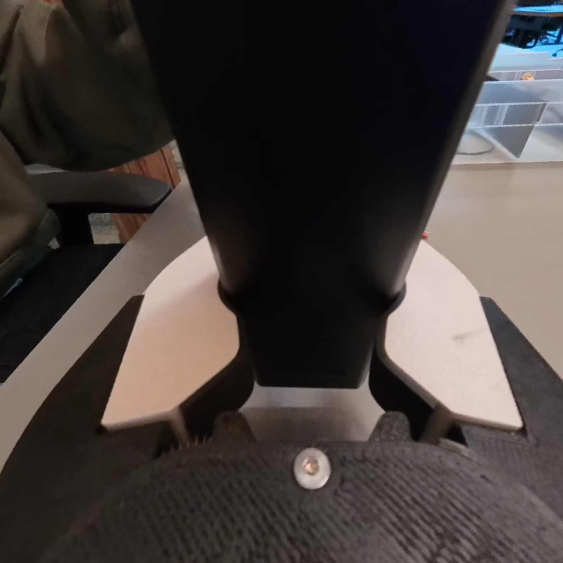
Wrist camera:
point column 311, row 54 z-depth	4.0 cm.
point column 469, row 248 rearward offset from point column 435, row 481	21.4 cm.
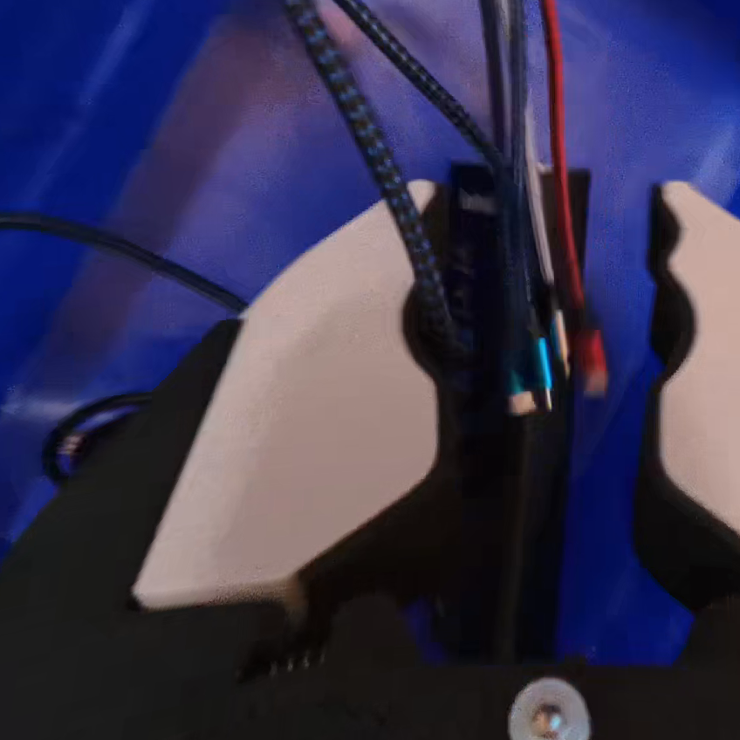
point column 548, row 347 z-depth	18.4 cm.
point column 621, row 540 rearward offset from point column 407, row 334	13.8 cm.
